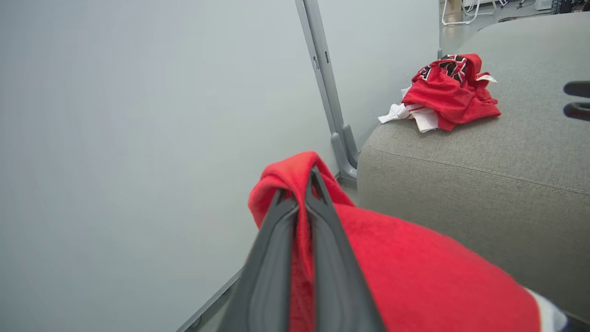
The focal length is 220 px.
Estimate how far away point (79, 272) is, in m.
0.39
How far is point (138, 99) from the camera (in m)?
0.41
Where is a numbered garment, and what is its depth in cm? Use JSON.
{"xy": [449, 92], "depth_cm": 38.2}
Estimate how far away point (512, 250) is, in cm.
33.7
